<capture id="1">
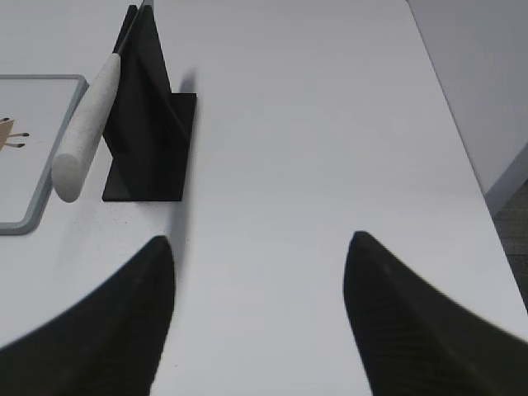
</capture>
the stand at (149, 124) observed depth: 15 inches
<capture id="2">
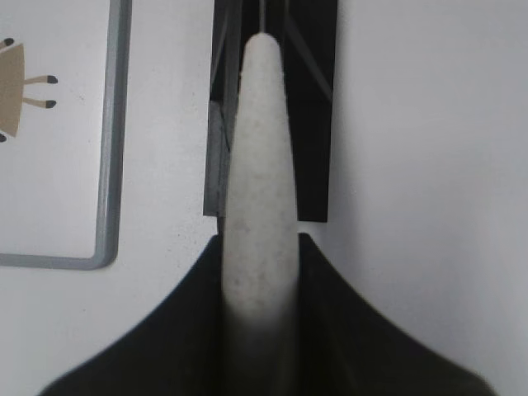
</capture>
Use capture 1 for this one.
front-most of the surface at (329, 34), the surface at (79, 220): the surface at (79, 220)
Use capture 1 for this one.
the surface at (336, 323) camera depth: 13 inches
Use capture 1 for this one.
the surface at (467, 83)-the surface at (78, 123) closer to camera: the surface at (78, 123)
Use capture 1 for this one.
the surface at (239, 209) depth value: 16 inches
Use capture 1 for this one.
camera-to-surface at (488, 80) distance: 16 inches
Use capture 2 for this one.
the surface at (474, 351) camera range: 10 inches
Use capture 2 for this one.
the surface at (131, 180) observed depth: 10 inches
